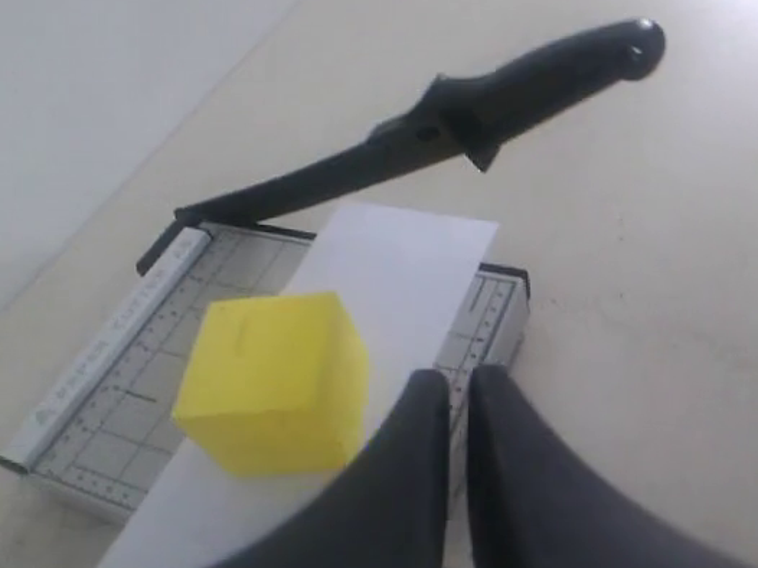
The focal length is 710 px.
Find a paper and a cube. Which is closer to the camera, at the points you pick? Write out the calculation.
Paper: pixel (401, 267), depth: about 40.3 cm
Cube: pixel (274, 391), depth: about 28.9 cm
Comparison: 28.9 < 40.3
Answer: cube
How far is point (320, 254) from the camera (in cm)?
42.3
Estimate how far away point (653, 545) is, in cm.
6.5
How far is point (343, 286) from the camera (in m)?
0.40
